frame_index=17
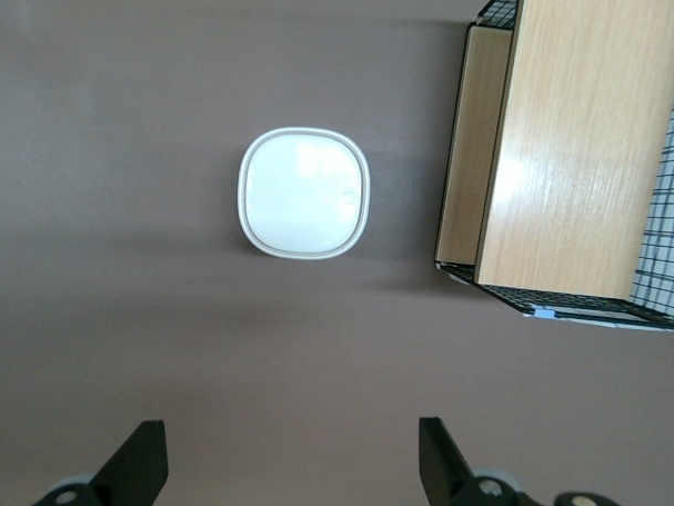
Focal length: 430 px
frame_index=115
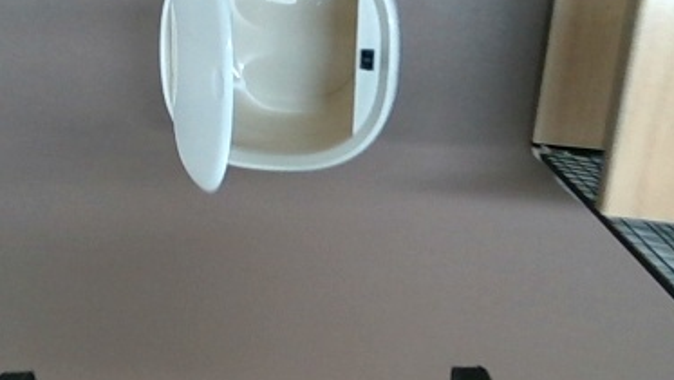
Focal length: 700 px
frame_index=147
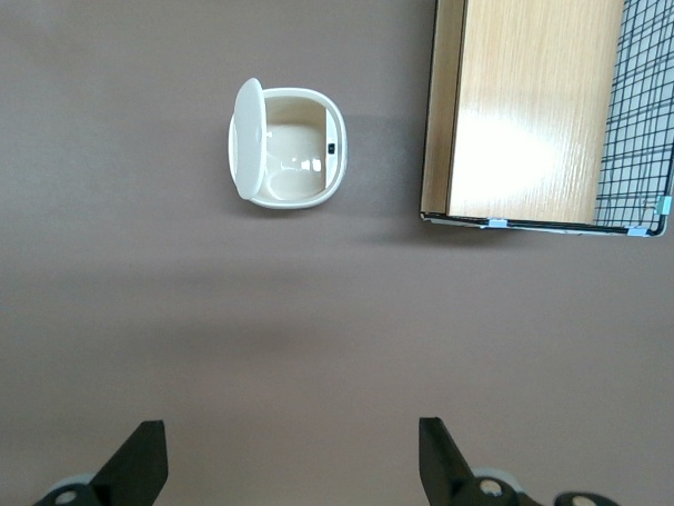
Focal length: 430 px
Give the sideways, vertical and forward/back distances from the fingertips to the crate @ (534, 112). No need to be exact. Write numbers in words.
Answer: right by nine inches / up by seven inches / forward by twelve inches
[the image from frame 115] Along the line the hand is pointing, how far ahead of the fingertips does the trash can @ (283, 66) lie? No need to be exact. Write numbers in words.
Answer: fifteen inches
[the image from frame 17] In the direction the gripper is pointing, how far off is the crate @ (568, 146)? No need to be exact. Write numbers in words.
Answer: ten inches
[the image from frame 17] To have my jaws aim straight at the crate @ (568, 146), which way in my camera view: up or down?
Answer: up
